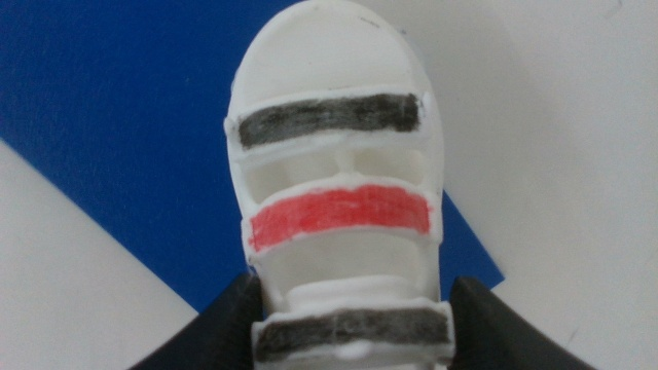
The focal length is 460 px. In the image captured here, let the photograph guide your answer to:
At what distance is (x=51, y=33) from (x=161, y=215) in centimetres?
6.2

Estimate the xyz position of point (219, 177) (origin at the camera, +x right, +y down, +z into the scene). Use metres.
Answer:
(-0.034, -0.003, 0.154)

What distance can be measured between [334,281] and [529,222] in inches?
4.72

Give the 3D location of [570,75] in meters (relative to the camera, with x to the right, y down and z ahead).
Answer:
(0.088, -0.040, 0.167)

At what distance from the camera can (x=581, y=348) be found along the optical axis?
212 mm

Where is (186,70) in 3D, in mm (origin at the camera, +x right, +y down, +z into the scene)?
(-41, -36, 142)

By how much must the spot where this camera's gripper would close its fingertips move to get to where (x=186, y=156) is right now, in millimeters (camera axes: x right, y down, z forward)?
(-51, -42, 32)

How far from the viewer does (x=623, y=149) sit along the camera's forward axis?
7.13 inches

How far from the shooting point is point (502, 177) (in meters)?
0.175

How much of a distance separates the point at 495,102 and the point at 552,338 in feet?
0.371

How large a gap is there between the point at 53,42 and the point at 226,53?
0.048m

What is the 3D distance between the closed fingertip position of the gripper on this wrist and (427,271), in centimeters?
3.0

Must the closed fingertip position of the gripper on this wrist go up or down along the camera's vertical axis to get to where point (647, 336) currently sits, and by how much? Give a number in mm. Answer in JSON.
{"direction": "down", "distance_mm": 38}

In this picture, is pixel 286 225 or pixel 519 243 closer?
pixel 286 225

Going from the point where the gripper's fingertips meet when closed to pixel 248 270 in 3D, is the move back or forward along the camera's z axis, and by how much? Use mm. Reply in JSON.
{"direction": "forward", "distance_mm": 48}

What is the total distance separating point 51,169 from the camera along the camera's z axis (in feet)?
0.475

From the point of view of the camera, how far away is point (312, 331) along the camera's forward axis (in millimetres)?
89

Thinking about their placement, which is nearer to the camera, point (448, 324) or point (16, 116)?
point (448, 324)

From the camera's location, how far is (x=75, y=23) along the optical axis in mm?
133

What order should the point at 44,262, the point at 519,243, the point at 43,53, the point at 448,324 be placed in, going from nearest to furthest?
1. the point at 448,324
2. the point at 43,53
3. the point at 44,262
4. the point at 519,243

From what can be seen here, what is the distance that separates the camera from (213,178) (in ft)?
0.506

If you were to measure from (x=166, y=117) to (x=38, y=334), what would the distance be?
89 millimetres

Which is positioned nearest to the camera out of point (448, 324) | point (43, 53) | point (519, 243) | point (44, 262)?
point (448, 324)

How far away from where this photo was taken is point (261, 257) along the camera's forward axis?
99mm

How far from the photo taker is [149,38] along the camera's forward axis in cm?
13.7

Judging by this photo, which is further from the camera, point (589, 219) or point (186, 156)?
point (589, 219)

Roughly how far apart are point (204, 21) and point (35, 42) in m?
0.048
